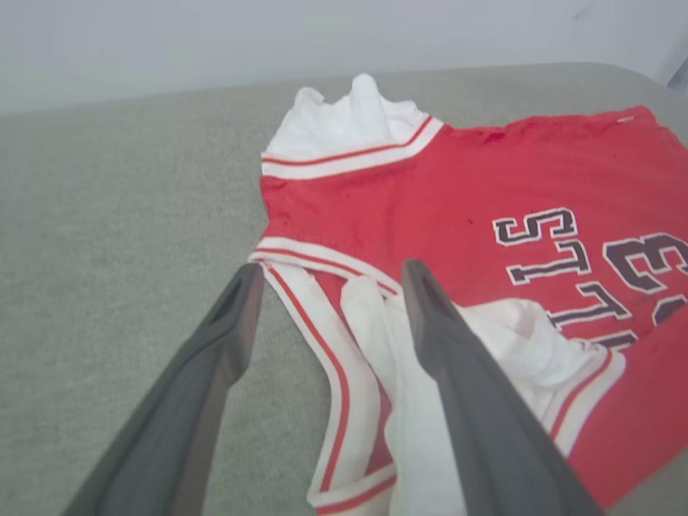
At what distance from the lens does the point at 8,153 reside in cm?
27.2

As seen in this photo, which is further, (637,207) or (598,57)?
(598,57)

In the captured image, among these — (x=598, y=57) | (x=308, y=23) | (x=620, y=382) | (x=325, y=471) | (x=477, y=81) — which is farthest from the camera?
(x=598, y=57)

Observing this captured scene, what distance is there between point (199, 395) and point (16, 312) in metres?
0.189

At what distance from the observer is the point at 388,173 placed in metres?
0.267

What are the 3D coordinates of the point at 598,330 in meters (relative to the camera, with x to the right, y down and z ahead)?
(0.153, 0.043, 0.206)

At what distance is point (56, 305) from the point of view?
190 mm

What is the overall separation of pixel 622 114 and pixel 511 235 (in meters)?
0.242

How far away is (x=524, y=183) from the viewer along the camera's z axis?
276 mm

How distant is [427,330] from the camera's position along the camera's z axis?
3.23 inches

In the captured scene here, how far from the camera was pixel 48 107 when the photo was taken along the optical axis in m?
0.467

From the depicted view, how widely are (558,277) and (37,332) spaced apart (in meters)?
0.303

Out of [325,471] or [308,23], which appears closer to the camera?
[325,471]

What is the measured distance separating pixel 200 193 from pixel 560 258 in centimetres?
25.3

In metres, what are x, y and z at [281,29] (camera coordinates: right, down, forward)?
(-0.091, -0.333, 0.496)

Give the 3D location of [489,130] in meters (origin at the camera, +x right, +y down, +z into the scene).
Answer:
(0.131, -0.115, 0.308)

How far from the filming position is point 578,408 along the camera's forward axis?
170 mm

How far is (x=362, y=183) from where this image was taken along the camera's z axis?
260mm

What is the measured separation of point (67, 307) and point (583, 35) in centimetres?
95.6

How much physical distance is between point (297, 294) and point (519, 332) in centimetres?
11.7

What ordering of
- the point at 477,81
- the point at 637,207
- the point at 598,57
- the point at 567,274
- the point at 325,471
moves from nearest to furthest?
the point at 325,471 → the point at 567,274 → the point at 637,207 → the point at 477,81 → the point at 598,57

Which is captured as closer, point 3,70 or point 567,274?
point 567,274

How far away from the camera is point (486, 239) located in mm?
239
